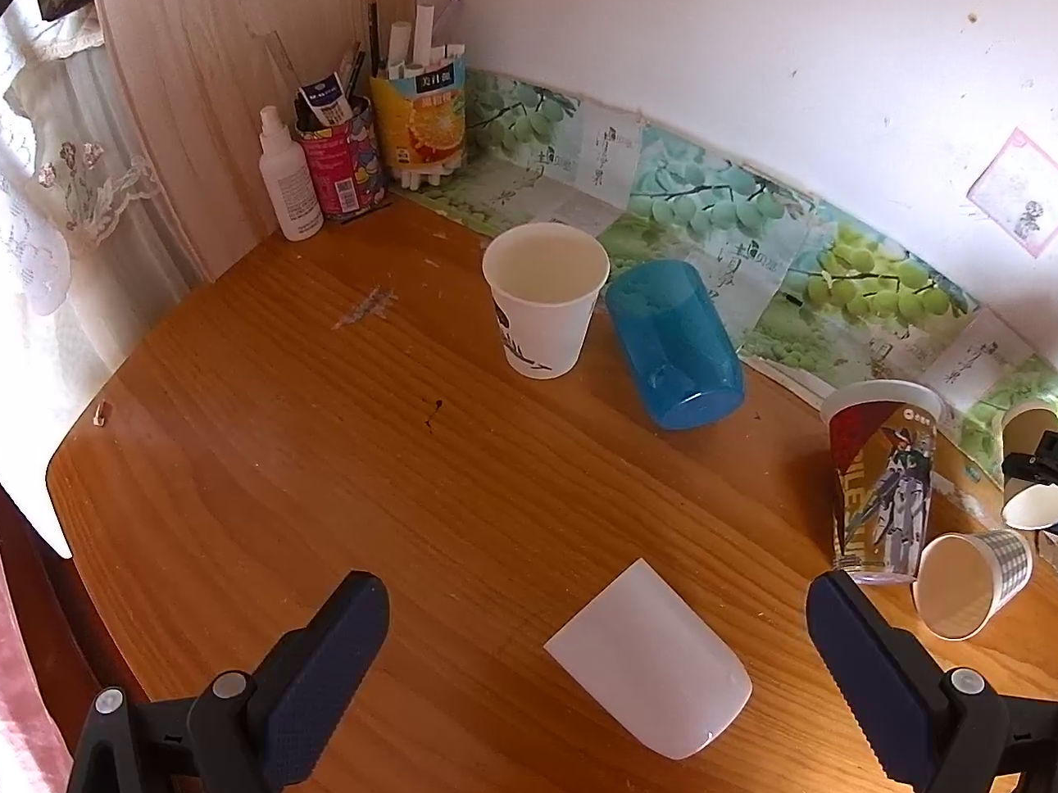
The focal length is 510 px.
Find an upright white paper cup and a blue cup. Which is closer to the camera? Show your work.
Upright white paper cup: pixel (542, 309), depth ≈ 26.4 cm
Blue cup: pixel (672, 352), depth ≈ 29.8 cm
Comparison: 26.4 < 29.8
Closer to the camera: upright white paper cup
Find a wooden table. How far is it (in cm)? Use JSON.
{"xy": [305, 457], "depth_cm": 28.9}
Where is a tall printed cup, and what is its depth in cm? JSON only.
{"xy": [881, 482], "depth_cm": 25.6}
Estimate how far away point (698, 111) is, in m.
0.323
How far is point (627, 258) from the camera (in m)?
0.404
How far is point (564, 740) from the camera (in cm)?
23.0
